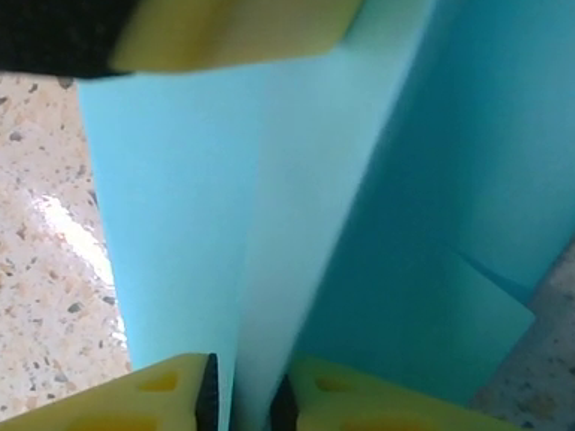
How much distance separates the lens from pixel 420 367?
0.10 metres

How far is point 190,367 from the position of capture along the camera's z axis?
0.274ft

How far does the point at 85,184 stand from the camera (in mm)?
111

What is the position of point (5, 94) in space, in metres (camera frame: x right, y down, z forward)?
(-0.058, -0.025, 0.114)

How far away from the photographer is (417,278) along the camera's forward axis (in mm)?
95

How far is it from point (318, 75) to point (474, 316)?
0.04 meters

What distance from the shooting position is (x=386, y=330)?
0.10 meters

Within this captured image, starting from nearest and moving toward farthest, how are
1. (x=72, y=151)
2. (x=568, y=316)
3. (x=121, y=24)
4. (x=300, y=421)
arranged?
(x=121, y=24) < (x=300, y=421) < (x=568, y=316) < (x=72, y=151)

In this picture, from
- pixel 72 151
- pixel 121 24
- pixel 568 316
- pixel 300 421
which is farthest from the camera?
pixel 72 151

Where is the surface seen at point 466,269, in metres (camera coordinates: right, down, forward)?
(0.027, 0.008, 0.093)

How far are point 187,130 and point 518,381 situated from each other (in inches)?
2.65

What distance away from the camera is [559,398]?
0.303ft

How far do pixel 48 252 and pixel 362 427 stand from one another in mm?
72

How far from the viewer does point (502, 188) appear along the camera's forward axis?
3.58 inches

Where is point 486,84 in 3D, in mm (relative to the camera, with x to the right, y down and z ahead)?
(30, -20, 90)

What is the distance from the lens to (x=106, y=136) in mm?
108

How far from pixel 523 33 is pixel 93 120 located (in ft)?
0.25

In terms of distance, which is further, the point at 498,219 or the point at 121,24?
the point at 498,219

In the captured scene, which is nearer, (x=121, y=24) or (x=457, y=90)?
(x=121, y=24)

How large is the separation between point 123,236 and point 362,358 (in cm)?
4.8

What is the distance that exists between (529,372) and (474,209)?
1.01 inches

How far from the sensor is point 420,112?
0.09 m
